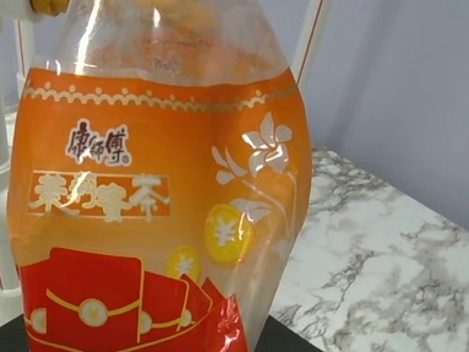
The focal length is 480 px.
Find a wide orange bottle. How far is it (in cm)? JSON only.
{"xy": [159, 260], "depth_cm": 7.3}
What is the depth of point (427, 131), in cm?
67.3
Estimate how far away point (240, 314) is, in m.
0.078
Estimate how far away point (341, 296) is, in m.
0.510
